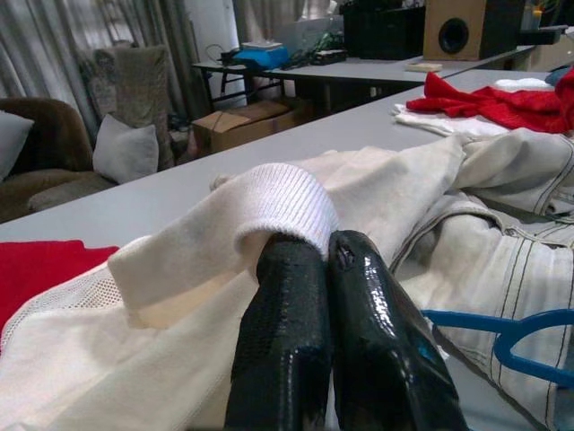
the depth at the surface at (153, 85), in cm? 122.3cm.
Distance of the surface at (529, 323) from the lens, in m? 0.181m.
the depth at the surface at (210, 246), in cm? 12.0cm.
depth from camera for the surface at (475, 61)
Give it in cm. 113.8cm.
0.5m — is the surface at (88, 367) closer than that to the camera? Yes.
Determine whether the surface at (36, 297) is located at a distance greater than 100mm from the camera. Yes.
